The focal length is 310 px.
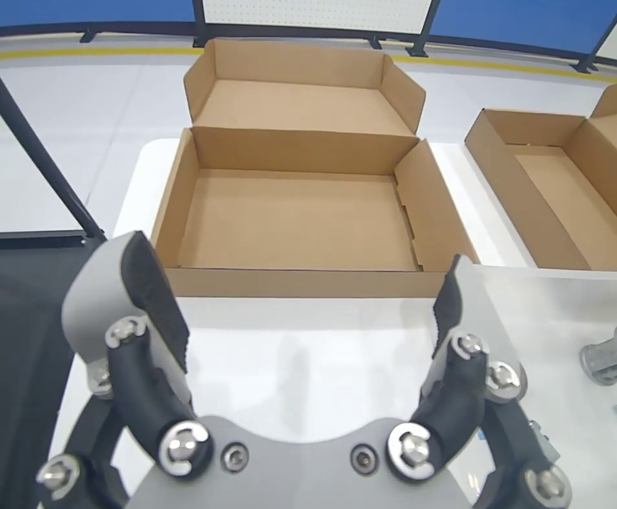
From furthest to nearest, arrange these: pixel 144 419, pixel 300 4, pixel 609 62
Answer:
pixel 609 62 → pixel 300 4 → pixel 144 419

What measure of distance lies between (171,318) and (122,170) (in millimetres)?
1388

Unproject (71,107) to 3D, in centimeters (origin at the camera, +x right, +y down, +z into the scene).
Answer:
(-119.5, -74.0, 140.6)

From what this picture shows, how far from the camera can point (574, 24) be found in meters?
1.879

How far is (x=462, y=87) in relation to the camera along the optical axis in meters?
1.819

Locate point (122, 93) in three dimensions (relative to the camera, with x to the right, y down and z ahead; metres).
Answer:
(-0.976, -0.850, 1.506)

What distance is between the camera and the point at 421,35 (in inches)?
72.15

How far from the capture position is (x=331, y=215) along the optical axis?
0.419 metres

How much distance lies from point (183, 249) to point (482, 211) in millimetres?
415

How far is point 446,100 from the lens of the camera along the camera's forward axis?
5.660 feet

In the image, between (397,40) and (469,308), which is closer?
(469,308)

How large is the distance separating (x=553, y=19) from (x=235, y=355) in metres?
2.701

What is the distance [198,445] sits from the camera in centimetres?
6.0

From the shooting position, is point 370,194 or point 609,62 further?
point 609,62

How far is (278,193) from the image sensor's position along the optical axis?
429 millimetres

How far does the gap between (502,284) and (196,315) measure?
0.302 meters

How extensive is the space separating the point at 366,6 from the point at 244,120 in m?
1.719

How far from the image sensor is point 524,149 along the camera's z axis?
22.38 inches

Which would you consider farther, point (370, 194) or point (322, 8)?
point (322, 8)

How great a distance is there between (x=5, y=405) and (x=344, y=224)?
52.9cm

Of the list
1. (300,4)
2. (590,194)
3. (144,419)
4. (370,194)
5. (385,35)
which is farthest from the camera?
(385,35)

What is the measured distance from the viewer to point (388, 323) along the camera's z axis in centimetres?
34.2

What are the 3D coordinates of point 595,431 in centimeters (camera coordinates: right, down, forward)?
(28.9, 17.8, 31.2)
